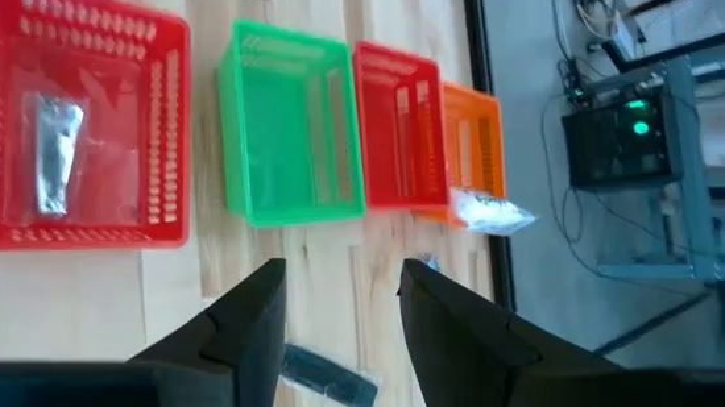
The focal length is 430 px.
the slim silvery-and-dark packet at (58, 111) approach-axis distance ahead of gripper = 18.5 cm
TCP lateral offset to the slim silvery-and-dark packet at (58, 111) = left: 17.1 cm
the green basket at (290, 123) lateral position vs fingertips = left: 2.4 cm
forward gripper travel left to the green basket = 29.6 cm
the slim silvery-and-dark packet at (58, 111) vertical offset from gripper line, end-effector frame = up: 1.4 cm
